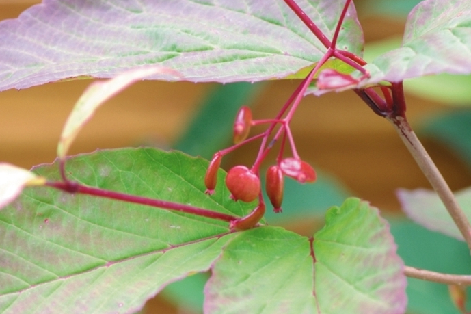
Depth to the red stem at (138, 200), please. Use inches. Maybe 7 in.
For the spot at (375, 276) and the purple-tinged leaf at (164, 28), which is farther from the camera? It would be the purple-tinged leaf at (164, 28).
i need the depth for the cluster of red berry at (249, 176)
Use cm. It's roughly 19 cm from the lens.
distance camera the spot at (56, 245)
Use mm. Its depth is about 206 mm.
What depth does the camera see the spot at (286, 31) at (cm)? It's 22 cm away.
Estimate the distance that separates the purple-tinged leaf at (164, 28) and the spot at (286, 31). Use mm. roughly 24 mm
